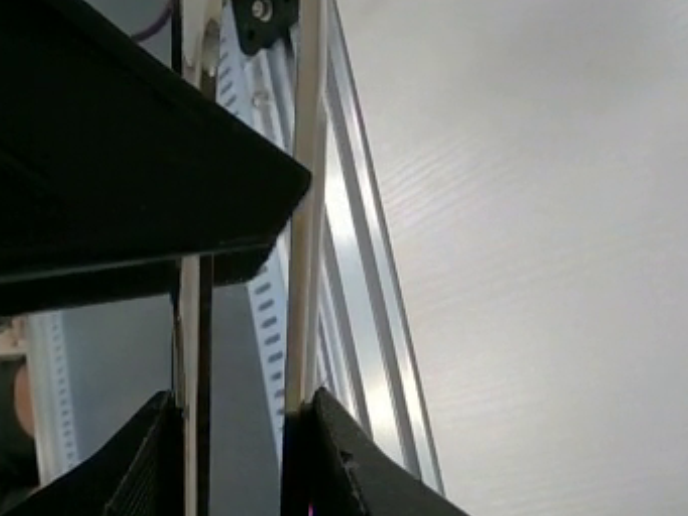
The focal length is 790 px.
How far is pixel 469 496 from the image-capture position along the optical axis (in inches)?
14.49

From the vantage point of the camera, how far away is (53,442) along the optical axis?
0.802 m

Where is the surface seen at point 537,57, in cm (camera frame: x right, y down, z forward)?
(8.0, -8.3, 34.4)

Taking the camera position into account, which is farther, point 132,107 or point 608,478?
point 608,478

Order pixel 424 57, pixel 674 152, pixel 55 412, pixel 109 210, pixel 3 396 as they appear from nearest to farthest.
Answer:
pixel 109 210 < pixel 674 152 < pixel 424 57 < pixel 55 412 < pixel 3 396

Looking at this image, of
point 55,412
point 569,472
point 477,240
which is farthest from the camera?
point 55,412

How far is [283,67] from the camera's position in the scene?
18.96 inches

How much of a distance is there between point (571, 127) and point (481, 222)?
0.059 metres

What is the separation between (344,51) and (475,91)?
0.101 metres

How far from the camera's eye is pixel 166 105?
0.110 meters

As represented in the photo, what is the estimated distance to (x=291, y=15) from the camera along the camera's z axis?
0.471m

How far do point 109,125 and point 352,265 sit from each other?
1.079 feet

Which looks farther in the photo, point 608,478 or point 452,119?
point 452,119

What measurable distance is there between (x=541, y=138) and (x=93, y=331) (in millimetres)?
504

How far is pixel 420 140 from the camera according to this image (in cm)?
39.6

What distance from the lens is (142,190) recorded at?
0.108 metres

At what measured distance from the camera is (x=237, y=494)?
519 millimetres

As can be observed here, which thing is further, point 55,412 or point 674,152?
point 55,412

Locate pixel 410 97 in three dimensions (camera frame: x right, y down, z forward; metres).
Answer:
(0.032, -0.079, 0.402)

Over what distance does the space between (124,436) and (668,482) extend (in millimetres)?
242

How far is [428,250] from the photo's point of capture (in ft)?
1.280

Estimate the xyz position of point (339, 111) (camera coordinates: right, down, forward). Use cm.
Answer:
(-0.3, -8.0, 44.4)

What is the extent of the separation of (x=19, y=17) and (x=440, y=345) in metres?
0.302
